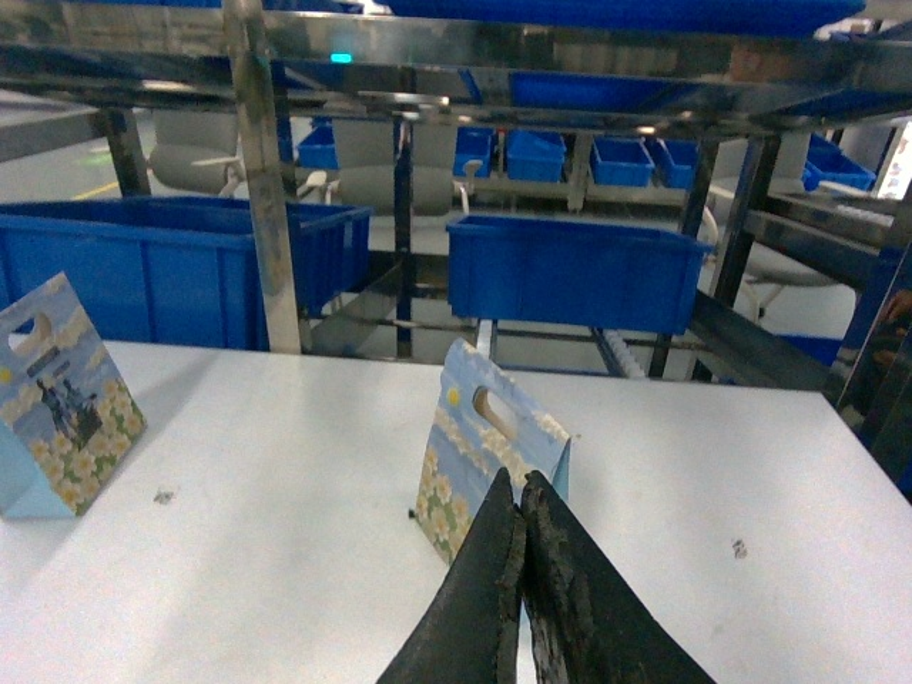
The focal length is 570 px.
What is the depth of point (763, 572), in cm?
44.2
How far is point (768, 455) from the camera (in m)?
0.571
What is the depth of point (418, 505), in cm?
45.3
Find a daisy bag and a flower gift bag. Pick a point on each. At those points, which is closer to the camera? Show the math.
Daisy bag: pixel (485, 449), depth ≈ 37.3 cm
Flower gift bag: pixel (63, 392), depth ≈ 44.8 cm
Comparison: 37.3 < 44.8
Answer: daisy bag
